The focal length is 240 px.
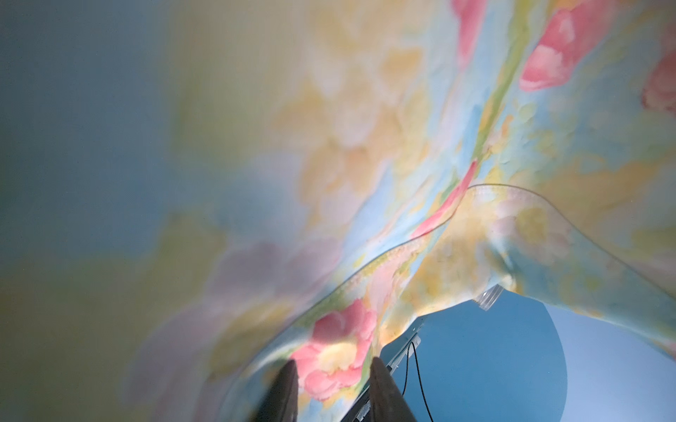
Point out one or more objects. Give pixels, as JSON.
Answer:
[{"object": "flowered cloth", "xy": [402, 146]}]

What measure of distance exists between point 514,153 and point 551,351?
0.605 meters

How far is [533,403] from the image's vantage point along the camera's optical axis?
53.1 cm

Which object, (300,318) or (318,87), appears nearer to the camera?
(318,87)

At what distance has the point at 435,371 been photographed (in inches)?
25.28

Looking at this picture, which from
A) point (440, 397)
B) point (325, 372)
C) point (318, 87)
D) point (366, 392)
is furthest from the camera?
point (440, 397)

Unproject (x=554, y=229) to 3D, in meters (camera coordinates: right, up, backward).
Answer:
(0.140, -0.001, -0.151)

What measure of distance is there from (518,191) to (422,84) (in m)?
0.136

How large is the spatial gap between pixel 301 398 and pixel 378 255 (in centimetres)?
6.5

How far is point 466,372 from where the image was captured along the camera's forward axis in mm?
602

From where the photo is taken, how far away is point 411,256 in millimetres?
118

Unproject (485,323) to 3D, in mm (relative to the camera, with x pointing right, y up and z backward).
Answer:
(368, -219, -577)

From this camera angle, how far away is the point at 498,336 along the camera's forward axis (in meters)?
0.565

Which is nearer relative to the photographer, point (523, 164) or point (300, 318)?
point (300, 318)

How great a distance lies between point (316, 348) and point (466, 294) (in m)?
0.120

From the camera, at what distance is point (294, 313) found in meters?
0.081

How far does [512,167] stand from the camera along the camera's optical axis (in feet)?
0.461

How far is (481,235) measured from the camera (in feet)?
0.536
